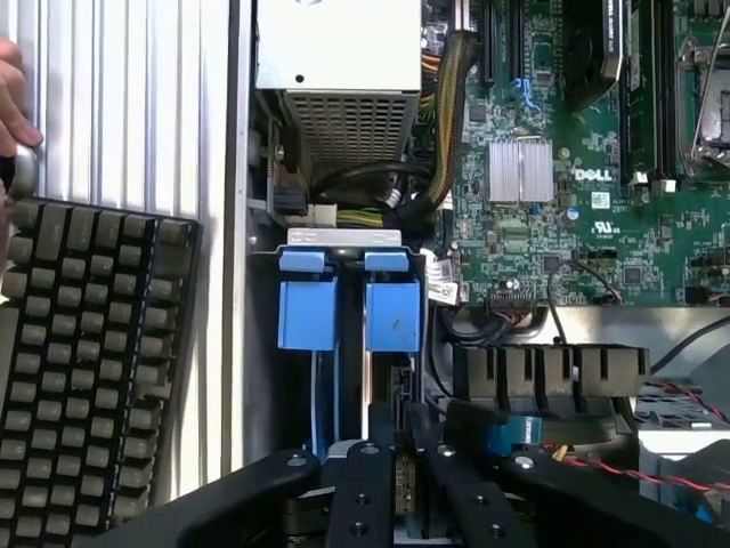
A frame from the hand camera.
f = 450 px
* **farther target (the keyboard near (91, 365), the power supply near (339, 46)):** the keyboard
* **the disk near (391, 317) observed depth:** 176 millimeters
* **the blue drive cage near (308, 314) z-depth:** 175 millimeters
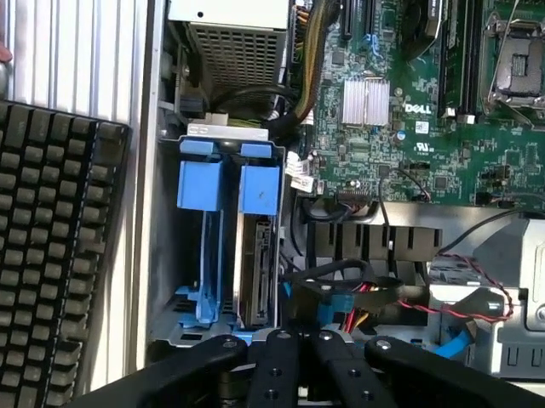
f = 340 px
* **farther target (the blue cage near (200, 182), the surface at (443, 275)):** the surface at (443, 275)
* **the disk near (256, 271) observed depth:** 195 millimeters
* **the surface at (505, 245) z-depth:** 270 millimeters
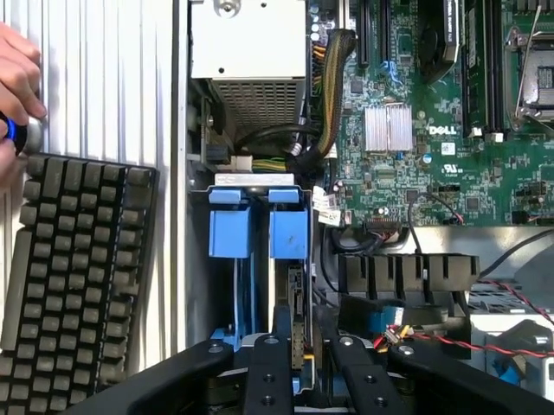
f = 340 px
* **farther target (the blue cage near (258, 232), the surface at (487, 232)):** the surface at (487, 232)
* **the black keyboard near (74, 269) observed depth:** 322 millimeters
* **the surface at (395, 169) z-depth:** 329 millimeters
